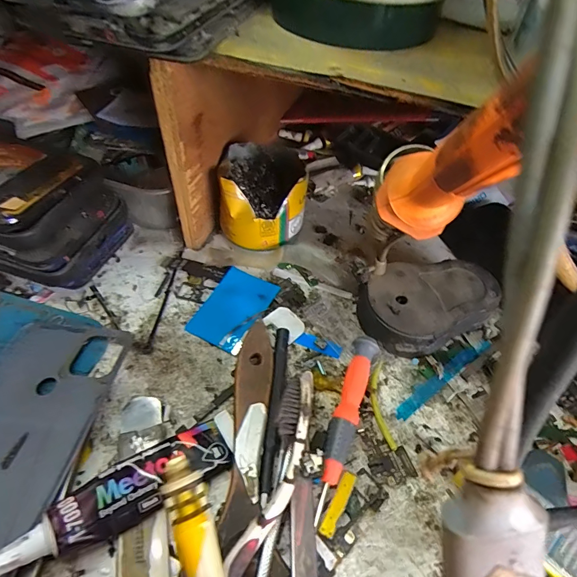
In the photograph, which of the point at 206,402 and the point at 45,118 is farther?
the point at 45,118

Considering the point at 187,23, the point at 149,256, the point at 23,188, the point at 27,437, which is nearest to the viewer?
the point at 187,23

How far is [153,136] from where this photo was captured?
27.2 cm

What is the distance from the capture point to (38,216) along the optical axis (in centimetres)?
22.1

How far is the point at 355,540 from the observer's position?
0.18 metres

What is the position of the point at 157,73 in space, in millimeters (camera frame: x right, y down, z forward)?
(-68, -112, 195)

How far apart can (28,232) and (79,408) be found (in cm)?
10.3

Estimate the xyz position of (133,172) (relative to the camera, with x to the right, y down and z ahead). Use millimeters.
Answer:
(-119, -89, 291)

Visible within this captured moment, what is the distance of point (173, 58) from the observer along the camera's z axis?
6.35 inches

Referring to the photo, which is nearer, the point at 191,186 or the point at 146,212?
the point at 191,186

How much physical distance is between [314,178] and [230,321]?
17.0 cm

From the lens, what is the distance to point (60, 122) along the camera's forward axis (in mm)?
284

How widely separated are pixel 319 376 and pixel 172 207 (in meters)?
0.17

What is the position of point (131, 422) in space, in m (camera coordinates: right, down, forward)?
(-0.083, 0.071, 0.203)

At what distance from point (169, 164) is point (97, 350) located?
0.402 ft

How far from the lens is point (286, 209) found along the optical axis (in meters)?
0.26

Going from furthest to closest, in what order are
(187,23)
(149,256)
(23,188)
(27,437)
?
1. (149,256)
2. (23,188)
3. (27,437)
4. (187,23)

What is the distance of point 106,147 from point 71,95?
0.05 metres

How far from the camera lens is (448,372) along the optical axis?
0.23 metres

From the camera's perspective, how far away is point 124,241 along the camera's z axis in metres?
0.29

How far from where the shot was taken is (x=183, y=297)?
0.26m

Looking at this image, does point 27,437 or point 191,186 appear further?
point 191,186

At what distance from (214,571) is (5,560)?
8.8 cm
